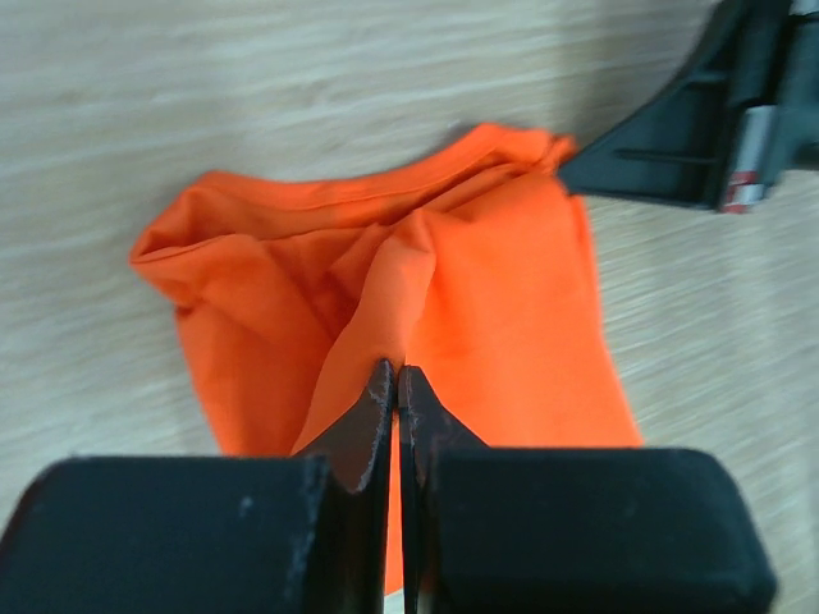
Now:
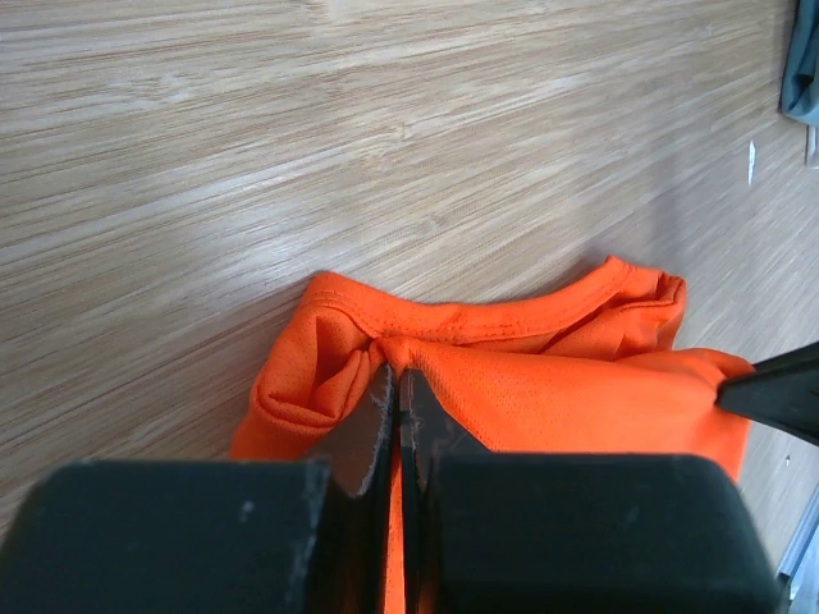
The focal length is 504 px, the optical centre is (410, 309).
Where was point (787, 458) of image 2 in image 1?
out of view
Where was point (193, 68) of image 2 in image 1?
out of view
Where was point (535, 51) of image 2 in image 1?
out of view
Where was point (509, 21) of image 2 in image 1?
out of view
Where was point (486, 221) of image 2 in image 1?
[402, 44]
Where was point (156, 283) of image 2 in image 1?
[175, 22]
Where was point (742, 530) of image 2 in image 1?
on the gripper
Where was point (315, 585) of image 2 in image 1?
on the gripper
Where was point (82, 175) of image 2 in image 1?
out of view
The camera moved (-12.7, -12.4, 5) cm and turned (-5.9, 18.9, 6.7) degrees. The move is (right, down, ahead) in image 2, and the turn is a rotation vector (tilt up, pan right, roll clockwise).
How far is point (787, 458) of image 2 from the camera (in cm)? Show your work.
Match in image 1: out of view, so can't triangulate
Depth by eye ≈ 52.8 cm
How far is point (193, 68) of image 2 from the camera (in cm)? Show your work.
Match in image 1: out of view, so can't triangulate
Depth by eye ≈ 10.6 cm
